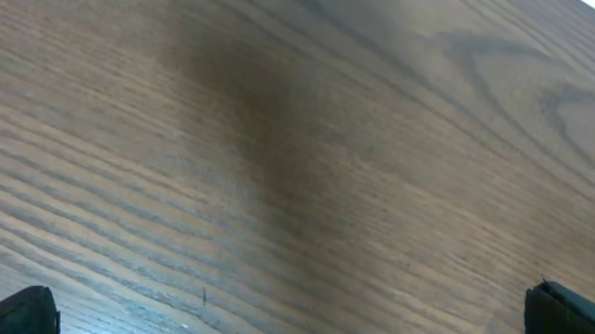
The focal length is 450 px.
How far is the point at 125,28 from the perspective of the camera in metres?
0.280

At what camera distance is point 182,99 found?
0.283 meters

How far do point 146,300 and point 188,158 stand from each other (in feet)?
0.286

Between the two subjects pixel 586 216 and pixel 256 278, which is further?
pixel 586 216

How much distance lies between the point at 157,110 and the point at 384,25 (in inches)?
6.75

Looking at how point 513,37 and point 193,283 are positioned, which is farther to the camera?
point 513,37

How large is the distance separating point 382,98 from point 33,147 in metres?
0.224

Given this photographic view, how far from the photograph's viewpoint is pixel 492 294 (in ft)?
1.055

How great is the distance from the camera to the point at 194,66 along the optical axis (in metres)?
0.287

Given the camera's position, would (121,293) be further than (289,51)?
No

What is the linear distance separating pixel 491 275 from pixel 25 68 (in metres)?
0.337

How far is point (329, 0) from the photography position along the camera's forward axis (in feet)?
1.030

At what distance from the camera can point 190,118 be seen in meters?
0.284

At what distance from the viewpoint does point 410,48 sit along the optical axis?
0.326 metres

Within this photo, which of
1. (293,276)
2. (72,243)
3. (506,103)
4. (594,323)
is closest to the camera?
(594,323)

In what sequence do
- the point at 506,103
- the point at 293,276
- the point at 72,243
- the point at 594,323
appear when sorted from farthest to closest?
the point at 506,103 → the point at 293,276 → the point at 72,243 → the point at 594,323

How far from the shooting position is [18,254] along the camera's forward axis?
0.835 feet

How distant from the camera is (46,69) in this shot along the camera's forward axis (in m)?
0.267

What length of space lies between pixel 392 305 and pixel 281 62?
0.181 m

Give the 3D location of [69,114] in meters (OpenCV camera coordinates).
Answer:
(-0.136, -0.031, 0.267)

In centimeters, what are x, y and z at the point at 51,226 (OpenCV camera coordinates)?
(-14.1, 3.4, 26.0)

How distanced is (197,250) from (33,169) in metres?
0.105

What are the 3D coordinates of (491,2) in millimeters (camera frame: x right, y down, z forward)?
(155, -132, 347)
